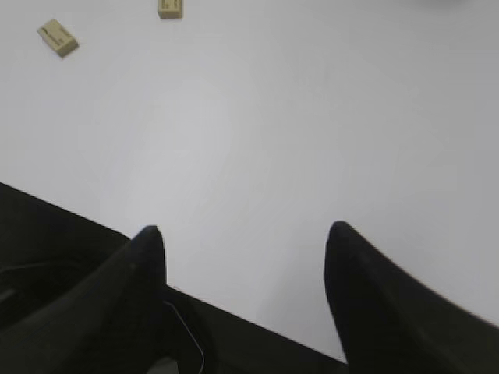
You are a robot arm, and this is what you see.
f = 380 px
Q: left/right + up/down from the tool axis to the yellow eraser at x=54, y=34
a: 174 mm to the right / 41 mm up
b: 174 mm to the right / 41 mm down
c: 174 mm to the left / 41 mm up
d: 174 mm to the left / 41 mm down
A: c
Q: By how much should the gripper move forward to bring its tips level with the yellow eraser at x=54, y=34?
a: 287 mm
b: 138 mm
c: 66 mm
d: 598 mm
A: a
